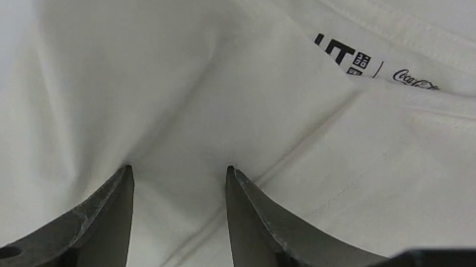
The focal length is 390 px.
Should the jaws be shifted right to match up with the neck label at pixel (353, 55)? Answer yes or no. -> Yes.
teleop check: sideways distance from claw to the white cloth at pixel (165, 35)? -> Left: 4 mm.
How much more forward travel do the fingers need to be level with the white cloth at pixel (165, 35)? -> 42 mm.
